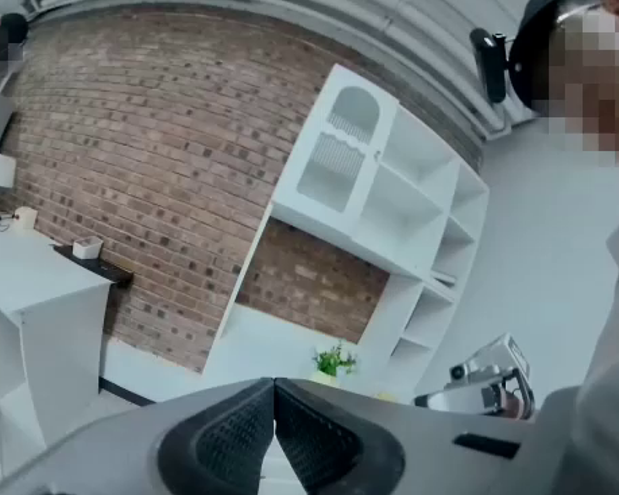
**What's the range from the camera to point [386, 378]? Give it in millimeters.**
about 990 mm

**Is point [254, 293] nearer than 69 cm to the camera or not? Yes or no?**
no

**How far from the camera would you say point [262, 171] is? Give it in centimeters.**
about 95.5 cm

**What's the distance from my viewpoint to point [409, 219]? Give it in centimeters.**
about 106.9 cm

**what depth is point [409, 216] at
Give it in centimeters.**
about 105.8 cm

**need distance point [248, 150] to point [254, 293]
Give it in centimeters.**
about 70.3 cm

